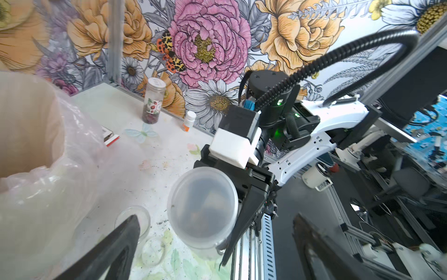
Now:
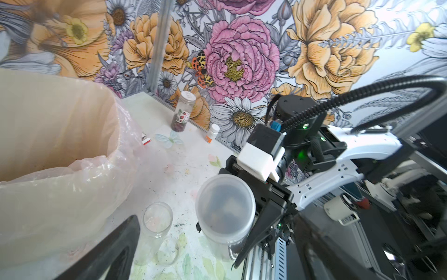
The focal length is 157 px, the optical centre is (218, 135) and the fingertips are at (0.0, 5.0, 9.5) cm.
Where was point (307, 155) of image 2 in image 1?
[283, 133]
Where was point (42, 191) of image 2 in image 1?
out of view
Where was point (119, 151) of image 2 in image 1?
[67, 157]
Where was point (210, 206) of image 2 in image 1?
[188, 204]
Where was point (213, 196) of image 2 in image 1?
[190, 193]
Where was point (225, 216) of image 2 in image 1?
[206, 211]
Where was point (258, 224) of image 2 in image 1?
[242, 213]
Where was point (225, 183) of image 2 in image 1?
[202, 177]
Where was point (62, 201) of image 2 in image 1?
out of view
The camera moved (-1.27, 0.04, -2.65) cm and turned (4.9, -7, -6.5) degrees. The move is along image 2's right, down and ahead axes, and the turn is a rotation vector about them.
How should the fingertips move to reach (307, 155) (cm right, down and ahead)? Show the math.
Match in image 1: (283, 133)
Lens distortion: small
With the camera's turn undone = (283, 133) rotated by (-4.9, 7, 6.5) degrees = (306, 156)
Shift in x = 306 - 307 = -1 px, too small to triangulate
Depth ~ 27.6 cm
Right of the camera = (x - centre x) * depth / focal length = (307 - 218) * 27.6 / 157 = 15.6 cm
Down from the camera = (y - centre y) * depth / focal length = (155 - 135) * 27.6 / 157 = 3.5 cm
From the fingertips = (right, down, depth) - fingertips = (15.6, 3.5, 27.6) - (0.0, 5.0, 9.5) = (15.6, -1.5, 18.1) cm
Is that point where the fingertips would close? no
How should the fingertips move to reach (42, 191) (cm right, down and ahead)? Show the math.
Match in image 1: out of view, so can't triangulate
Depth ~ 16.8 cm
Right of the camera ~ -18.9 cm
Down from the camera ~ 5.6 cm
From the fingertips = (right, down, depth) - fingertips = (-18.9, 5.6, 16.8) - (0.0, 5.0, 9.5) = (-18.9, 0.6, 7.3) cm
Is that point where the fingertips would close? no
